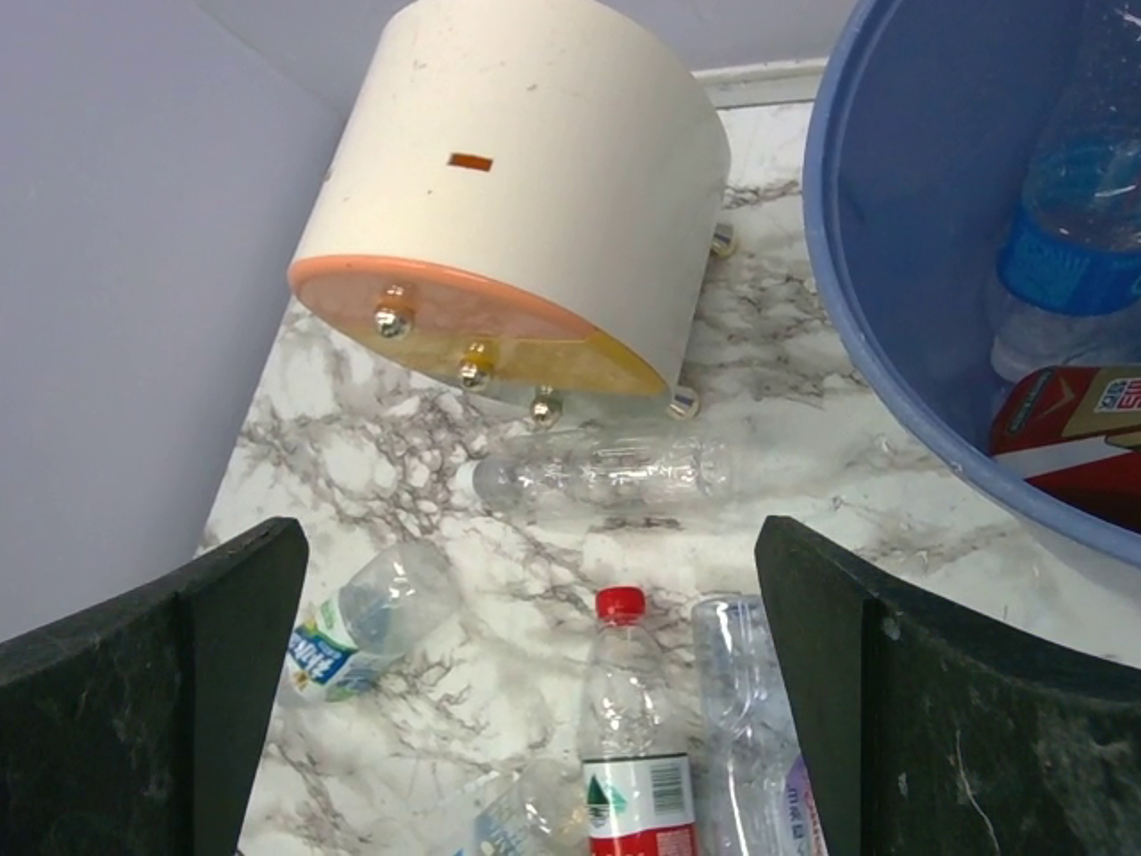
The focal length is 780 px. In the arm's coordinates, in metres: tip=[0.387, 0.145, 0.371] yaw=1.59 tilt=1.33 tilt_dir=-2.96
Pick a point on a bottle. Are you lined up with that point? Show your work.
Bottle: at (632, 794)
Going straight down, the gripper lands at: (903, 675)
Gap right in the image ≈ -0.141 m
Gap up in the image ≈ -0.059 m
Image right, in the arm's axes = (cos(yaw), sin(yaw)) = (cos(1.59), sin(1.59)) = (-0.019, 1.000)
Image up, in the arm's axes = (-sin(yaw), cos(yaw)) = (-1.000, -0.019)
Move = gap right * image right + gap up * image up = -0.141 * (-0.019, 1.000) + (-0.059) * (-1.000, -0.019) = (0.062, -0.140) m
New position = tip + move = (0.387, 0.145) + (0.062, -0.140) = (0.449, 0.005) m
Distance to move = sqrt(0.062^2 + (-0.140)^2) = 0.153 m
Lined up (within 0.02 m)? 0.153 >= 0.02, so no
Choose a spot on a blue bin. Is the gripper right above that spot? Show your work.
Blue bin: at (947, 66)
Going straight down, the gripper lands at: (903, 675)
Gap right in the image ≈ 0.091 m
Gap up in the image ≈ 0.171 m
Image right, in the arm's axes = (cos(yaw), sin(yaw)) = (cos(1.59), sin(1.59)) = (-0.019, 1.000)
Image up, in the arm's axes = (-sin(yaw), cos(yaw)) = (-1.000, -0.019)
Move = gap right * image right + gap up * image up = 0.091 * (-0.019, 1.000) + 0.171 * (-1.000, -0.019) = (-0.173, 0.088) m
New position = tip + move = (0.387, 0.145) + (-0.173, 0.088) = (0.214, 0.233) m
Distance to move = sqrt((-0.173)^2 + 0.088^2) = 0.194 m
Lined up (within 0.02 m)? 0.194 >= 0.02, so no
